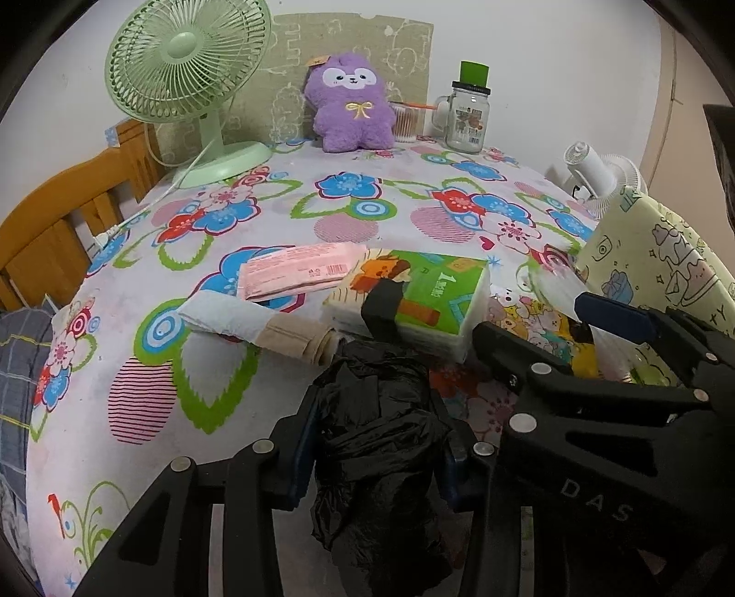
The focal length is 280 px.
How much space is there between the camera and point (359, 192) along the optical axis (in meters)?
0.279

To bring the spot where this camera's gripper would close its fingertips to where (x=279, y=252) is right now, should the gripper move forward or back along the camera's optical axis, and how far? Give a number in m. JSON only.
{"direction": "forward", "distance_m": 0.061}

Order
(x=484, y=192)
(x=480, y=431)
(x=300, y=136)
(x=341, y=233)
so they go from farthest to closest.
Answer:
(x=300, y=136), (x=484, y=192), (x=341, y=233), (x=480, y=431)

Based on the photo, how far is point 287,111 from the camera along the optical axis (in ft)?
1.376

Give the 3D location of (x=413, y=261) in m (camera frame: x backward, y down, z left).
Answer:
(-0.141, -0.031, -0.022)

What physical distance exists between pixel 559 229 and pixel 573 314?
153 mm

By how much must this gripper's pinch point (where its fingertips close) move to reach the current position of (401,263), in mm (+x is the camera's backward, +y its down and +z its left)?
(-14, -64, -16)

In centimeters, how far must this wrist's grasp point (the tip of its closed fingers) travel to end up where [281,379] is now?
4.5

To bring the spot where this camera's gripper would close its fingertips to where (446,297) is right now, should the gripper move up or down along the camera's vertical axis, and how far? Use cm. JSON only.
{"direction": "up", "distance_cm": 4.5}

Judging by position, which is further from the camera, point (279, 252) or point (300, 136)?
point (300, 136)

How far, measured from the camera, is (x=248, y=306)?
0.463ft

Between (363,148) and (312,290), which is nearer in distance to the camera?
(312,290)

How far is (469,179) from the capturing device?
334 mm

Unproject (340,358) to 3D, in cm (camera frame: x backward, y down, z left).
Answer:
(-11.7, 1.6, 1.2)

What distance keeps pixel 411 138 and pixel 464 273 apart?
46.7 cm

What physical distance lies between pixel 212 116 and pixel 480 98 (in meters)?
0.447

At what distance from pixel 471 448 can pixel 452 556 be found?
5.8cm

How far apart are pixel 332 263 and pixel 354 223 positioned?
70mm

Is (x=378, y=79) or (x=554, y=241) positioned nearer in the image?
(x=554, y=241)

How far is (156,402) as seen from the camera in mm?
118

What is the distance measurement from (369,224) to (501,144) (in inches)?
24.20

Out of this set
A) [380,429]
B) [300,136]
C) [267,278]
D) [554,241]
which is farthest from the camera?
[300,136]

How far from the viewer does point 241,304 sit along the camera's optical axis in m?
0.142

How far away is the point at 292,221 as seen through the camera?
9.28 inches

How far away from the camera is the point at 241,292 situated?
6.61 inches

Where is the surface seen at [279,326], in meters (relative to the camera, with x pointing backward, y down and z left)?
(-0.132, 0.003, 0.044)

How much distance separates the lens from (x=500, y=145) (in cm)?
57.8
